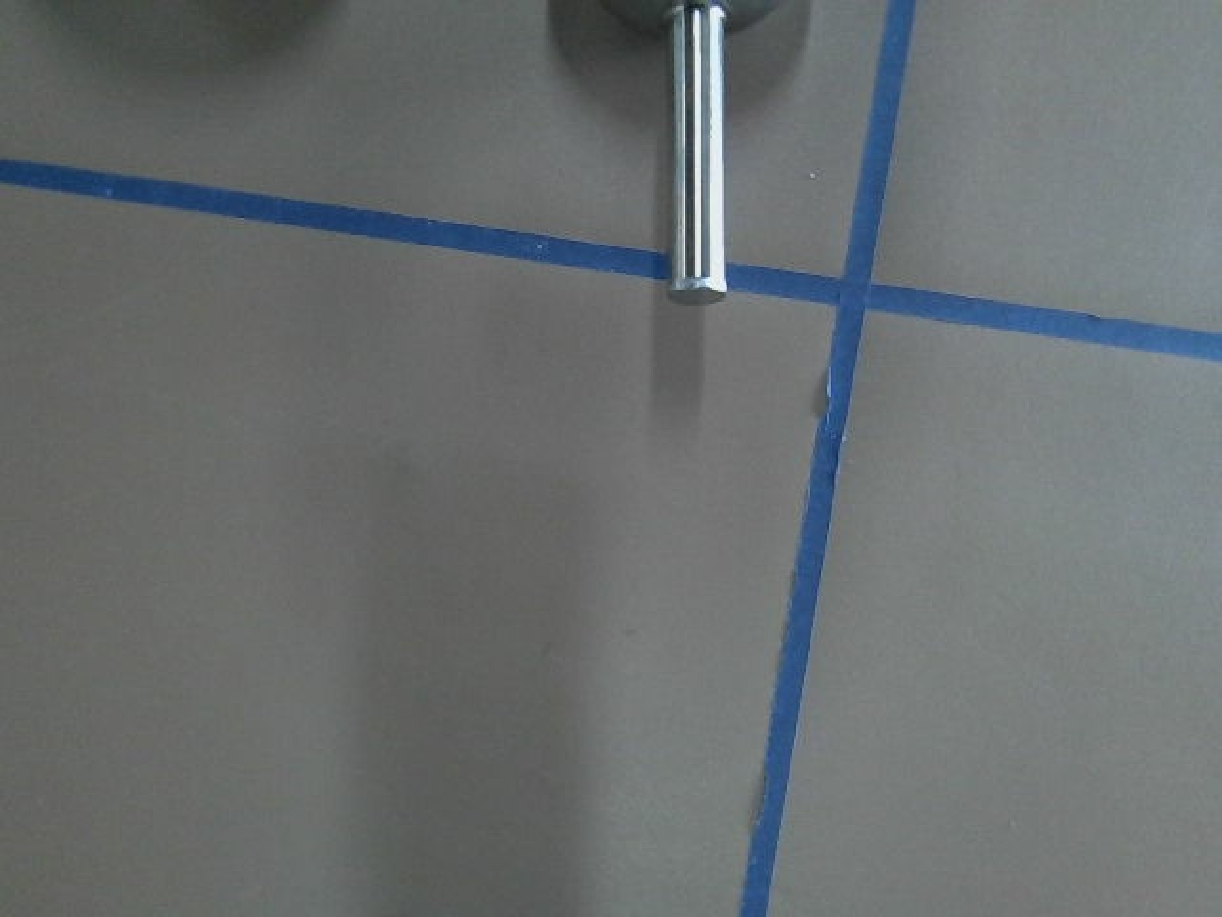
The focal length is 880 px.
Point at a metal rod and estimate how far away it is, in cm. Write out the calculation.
Pixel: (694, 276)
Opposite edges: (674, 151), (722, 151)
Size in pixels = 722 − 674 = 48 px
True size ≈ 1.5 cm
Depth = focal length × true size ÷ size in pixels = 880 × 1.5 ÷ 48 = 27.5 cm
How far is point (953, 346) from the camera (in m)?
0.328
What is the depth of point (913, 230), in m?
0.328
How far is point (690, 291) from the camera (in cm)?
27.6
